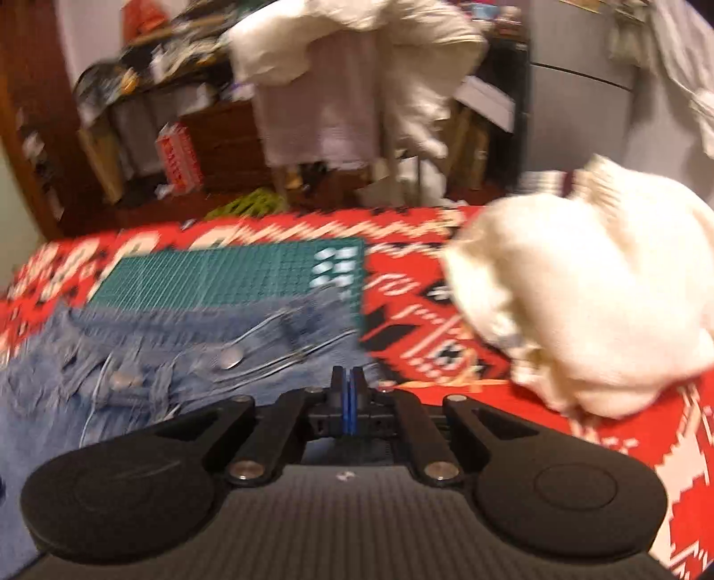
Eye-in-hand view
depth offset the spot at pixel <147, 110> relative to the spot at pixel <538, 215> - 151 cm
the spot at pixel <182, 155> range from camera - 161 cm
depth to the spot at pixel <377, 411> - 9 cm
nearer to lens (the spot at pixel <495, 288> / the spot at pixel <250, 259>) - The spot at pixel <495, 288>
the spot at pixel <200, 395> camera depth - 18 cm
